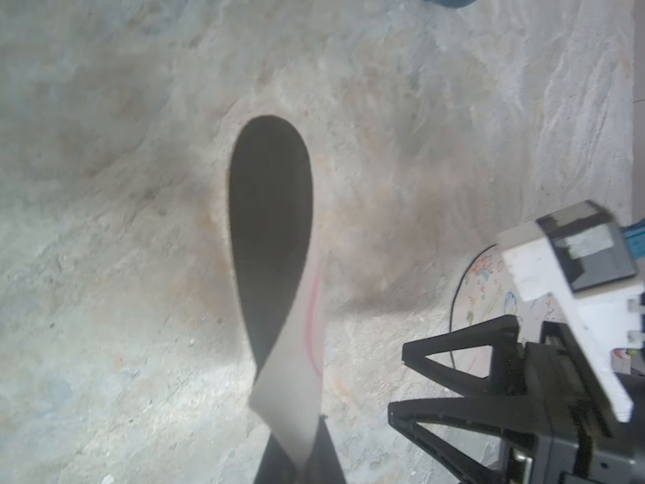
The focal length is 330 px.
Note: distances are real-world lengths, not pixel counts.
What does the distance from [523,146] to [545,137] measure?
0.044m

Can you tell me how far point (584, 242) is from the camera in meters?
0.151

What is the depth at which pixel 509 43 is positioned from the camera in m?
0.351

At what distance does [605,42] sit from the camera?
439mm

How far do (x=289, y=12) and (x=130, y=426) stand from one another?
290 mm

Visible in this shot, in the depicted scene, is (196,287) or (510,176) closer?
(196,287)

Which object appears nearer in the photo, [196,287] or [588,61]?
[196,287]

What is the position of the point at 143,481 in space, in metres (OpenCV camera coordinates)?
(-0.119, 0.148, 0.211)

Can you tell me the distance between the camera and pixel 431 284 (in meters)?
0.319

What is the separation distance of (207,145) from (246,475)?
0.228 meters

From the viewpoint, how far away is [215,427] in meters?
0.231

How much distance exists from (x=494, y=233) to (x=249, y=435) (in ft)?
0.978

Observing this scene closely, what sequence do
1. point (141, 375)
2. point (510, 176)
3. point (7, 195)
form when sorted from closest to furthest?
point (7, 195)
point (141, 375)
point (510, 176)

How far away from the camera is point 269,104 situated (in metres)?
0.235

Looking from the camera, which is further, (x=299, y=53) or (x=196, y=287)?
(x=299, y=53)

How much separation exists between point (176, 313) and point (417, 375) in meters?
0.227

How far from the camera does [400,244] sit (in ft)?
0.982

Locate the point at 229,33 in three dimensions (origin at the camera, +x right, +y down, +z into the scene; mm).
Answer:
(-65, -135, 218)

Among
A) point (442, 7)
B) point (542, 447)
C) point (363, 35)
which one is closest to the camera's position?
point (542, 447)

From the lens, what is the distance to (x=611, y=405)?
6.02 inches

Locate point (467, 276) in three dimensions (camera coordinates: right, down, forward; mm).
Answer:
(145, 32, 340)

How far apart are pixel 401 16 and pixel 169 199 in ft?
0.800

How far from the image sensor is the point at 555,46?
0.389m
